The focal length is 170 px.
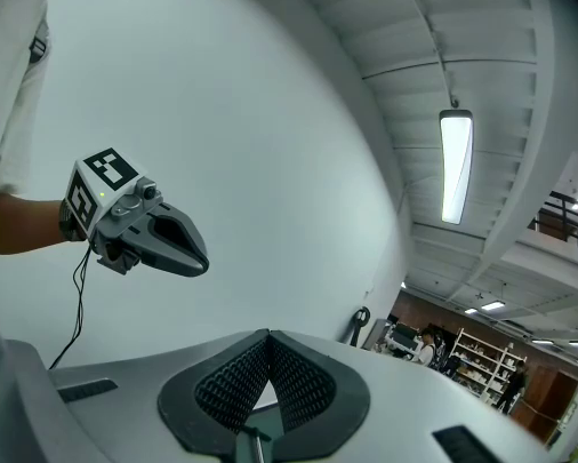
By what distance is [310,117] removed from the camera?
0.723m

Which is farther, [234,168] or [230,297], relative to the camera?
[230,297]

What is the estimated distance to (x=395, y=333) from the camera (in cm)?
383.8

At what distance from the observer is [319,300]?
1067 mm

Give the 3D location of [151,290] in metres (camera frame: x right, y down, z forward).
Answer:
(-0.447, 0.190, 0.443)

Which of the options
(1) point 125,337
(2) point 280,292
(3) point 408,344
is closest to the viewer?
(1) point 125,337

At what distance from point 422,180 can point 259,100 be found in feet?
5.778

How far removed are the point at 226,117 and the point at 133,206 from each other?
1.667 feet

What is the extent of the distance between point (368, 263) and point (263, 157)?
4.218 ft

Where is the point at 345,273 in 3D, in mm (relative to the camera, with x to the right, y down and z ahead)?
(414, 303, 1214)

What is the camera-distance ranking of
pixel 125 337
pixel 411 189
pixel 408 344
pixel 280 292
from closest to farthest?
pixel 125 337 → pixel 280 292 → pixel 411 189 → pixel 408 344

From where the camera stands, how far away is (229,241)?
1.962ft

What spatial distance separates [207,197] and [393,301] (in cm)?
336.3

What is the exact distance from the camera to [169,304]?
19.21 inches

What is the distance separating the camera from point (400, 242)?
204.7cm

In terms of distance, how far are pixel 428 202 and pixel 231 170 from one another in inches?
87.68

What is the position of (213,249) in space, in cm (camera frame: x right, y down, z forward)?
(-26.5, 6.2, 56.5)

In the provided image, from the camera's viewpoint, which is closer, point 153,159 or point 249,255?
point 153,159

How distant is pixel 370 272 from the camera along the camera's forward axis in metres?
1.549

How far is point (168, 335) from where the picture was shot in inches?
19.39

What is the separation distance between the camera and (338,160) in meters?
0.905

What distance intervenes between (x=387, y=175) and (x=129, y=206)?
1670 mm

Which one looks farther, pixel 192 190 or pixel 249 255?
pixel 249 255
